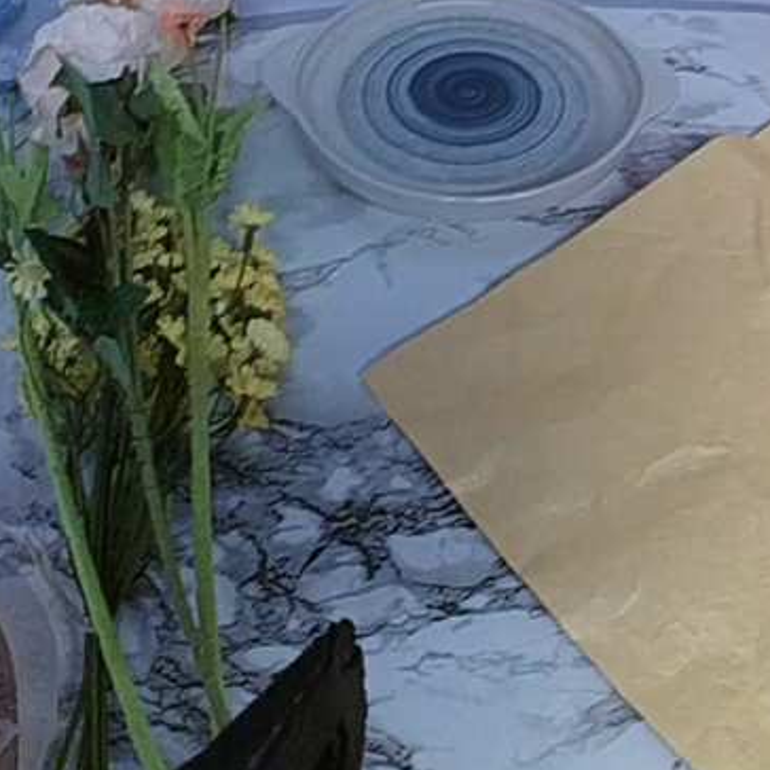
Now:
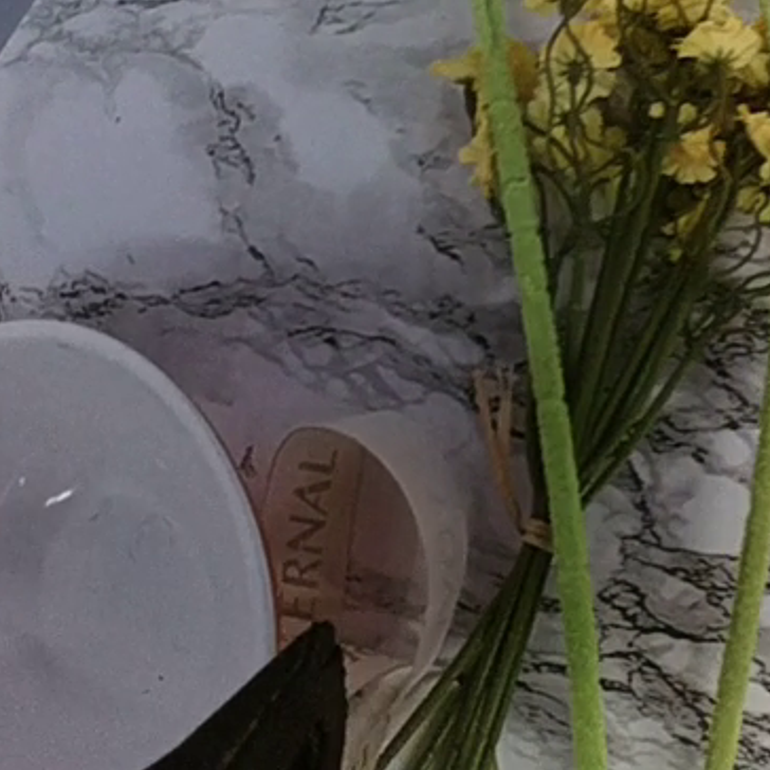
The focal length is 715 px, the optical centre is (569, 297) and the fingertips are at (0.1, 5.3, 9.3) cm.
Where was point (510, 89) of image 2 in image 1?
[33, 351]
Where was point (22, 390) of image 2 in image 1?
out of view
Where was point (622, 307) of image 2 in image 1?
[116, 478]
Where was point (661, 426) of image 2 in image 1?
[162, 549]
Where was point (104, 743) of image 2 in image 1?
out of view
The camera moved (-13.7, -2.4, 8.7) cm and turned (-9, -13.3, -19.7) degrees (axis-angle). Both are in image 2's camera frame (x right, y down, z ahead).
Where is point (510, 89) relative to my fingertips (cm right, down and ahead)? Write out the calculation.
Match in image 1: (33, 351)
Lens distortion: too large to triangulate
Depth ≈ 18.1 cm
Right of the camera = (x - centre x) · depth / focal length = (510 - 569) · 18.1 / 715 = -1.5 cm
Down from the camera = (y - centre y) · depth / focal length = (89 - 297) · 18.1 / 715 = -5.3 cm
Offset = (right, down, depth) - fingertips = (-1.5, -5.3, 18.1) - (0.1, 5.3, 9.3) = (-1.6, -10.6, 8.8) cm
Is that point where the fingertips would close? no
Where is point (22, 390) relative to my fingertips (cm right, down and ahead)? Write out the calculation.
Match in image 1: out of view, so can't triangulate
Depth ≈ 12.5 cm
Right of the camera ≈ -12.1 cm
Down from the camera ≈ 2.0 cm
Offset = (right, down, depth) - fingertips = (-12.1, 2.0, 12.5) - (0.1, 5.3, 9.3) = (-12.2, -3.3, 3.2) cm
Is that point where the fingertips would close? no
